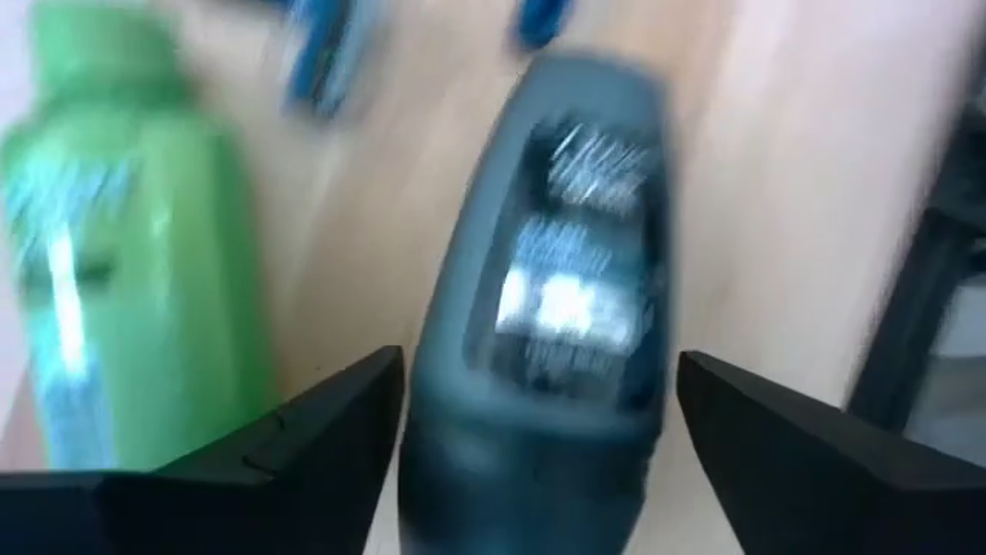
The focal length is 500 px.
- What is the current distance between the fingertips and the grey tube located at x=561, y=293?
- Approximately 2.6 centimetres.
